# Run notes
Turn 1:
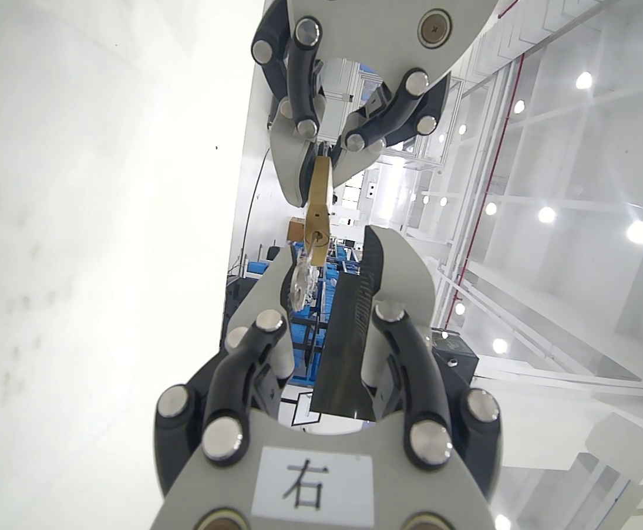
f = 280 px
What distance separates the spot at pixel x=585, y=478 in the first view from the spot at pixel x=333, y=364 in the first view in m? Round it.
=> approx. 5.7 m
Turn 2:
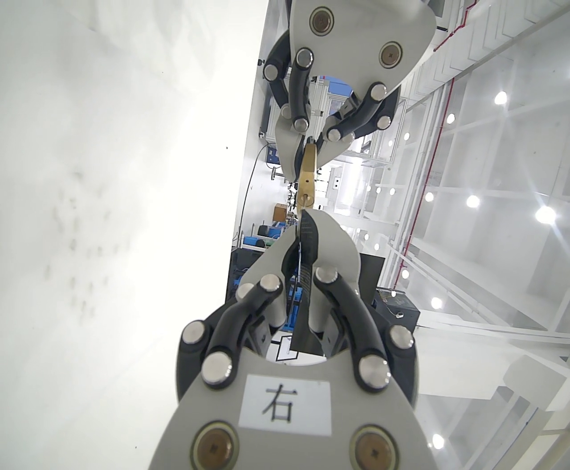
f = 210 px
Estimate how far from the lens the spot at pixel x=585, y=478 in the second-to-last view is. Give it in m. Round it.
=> approx. 4.6 m
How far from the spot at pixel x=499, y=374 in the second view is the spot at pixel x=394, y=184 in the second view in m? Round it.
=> approx. 5.8 m
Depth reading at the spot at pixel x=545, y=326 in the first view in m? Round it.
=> approx. 5.0 m
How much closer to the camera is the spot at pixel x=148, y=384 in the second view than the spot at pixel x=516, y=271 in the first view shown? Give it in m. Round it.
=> 5.5 m
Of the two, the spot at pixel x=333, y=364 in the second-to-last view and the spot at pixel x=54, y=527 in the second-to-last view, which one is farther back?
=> the spot at pixel x=333, y=364 in the second-to-last view
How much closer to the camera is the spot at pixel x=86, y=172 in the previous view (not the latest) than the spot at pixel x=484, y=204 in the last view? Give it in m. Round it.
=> 4.7 m
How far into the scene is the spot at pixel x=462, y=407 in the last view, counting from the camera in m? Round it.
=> approx. 5.2 m
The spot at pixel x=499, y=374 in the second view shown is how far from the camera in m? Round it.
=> approx. 2.8 m
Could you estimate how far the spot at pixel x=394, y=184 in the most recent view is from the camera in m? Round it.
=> approx. 7.3 m
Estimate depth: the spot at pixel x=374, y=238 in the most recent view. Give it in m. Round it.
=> approx. 7.6 m
